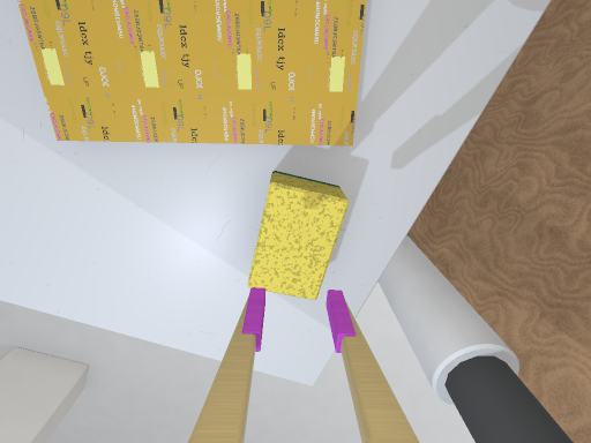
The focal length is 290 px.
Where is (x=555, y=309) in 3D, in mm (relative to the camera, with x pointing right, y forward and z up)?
(358, 397, -121)

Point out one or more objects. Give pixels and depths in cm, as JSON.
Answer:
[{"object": "book", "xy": [199, 69], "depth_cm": 19.3}, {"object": "sponge", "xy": [297, 235], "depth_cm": 20.9}]

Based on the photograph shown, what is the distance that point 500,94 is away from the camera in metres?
0.656

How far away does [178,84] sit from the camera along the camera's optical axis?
19.6cm

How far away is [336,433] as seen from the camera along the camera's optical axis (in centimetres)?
133.7

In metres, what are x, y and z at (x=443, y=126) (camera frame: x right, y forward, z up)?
(0.113, 0.221, 0.073)

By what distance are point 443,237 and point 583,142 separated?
0.289 metres

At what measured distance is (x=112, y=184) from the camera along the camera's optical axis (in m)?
0.231

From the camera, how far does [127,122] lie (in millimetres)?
204

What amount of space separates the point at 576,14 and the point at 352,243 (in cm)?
68.4

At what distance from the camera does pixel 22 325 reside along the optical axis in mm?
1056

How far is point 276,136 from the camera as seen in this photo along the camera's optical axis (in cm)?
21.0

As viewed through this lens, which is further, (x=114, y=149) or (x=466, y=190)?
(x=466, y=190)

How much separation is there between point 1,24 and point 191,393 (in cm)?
135.6

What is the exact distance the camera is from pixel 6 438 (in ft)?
2.824

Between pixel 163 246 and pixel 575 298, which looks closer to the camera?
pixel 163 246

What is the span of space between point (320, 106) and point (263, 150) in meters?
0.053

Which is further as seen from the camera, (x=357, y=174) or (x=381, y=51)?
(x=357, y=174)
